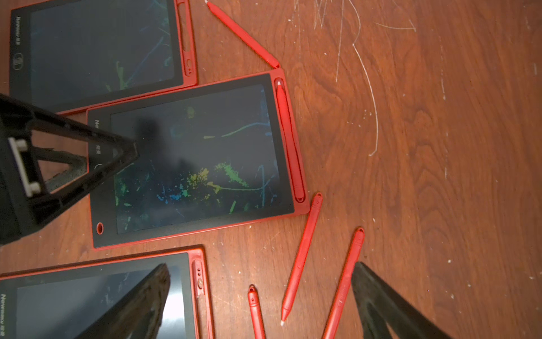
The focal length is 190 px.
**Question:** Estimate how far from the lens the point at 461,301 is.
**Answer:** 17 centimeters.

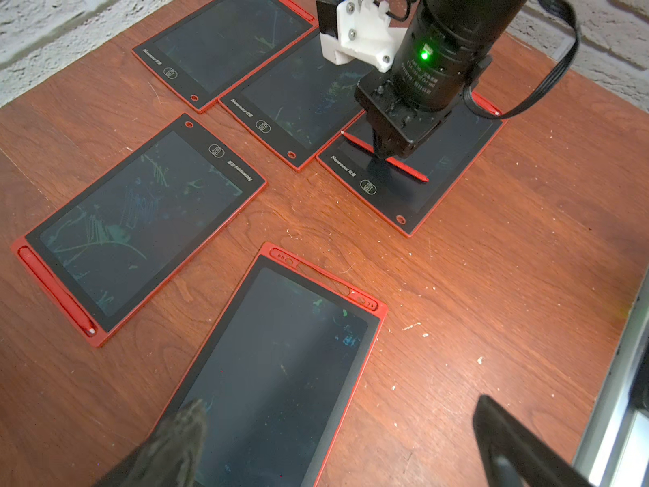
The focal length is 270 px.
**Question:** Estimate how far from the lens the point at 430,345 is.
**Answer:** 25 centimeters.

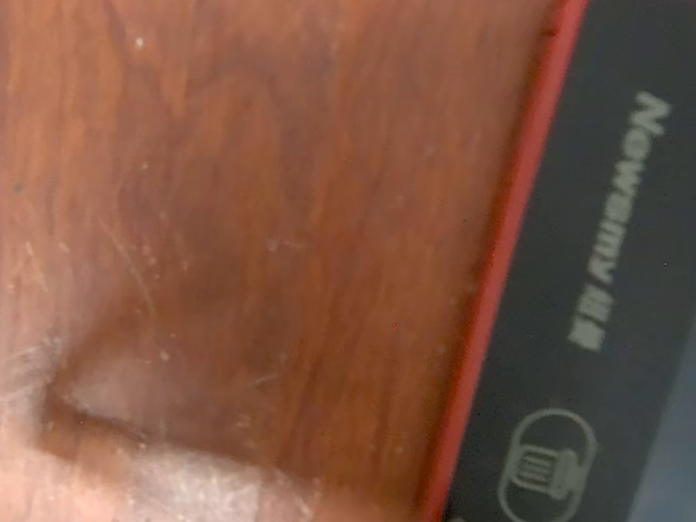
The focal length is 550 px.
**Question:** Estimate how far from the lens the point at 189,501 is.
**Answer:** 10 centimeters.

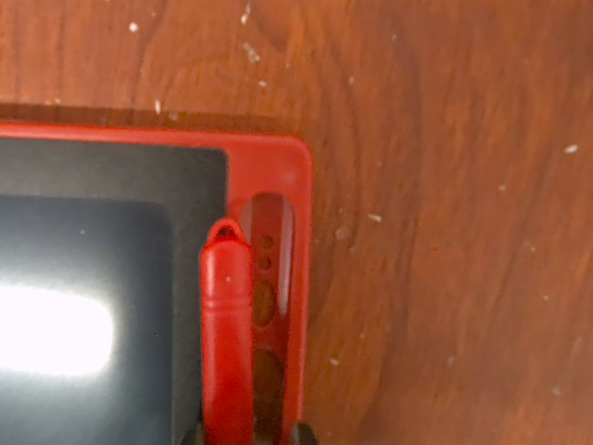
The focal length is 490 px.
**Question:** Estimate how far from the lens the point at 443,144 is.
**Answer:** 9 centimeters.

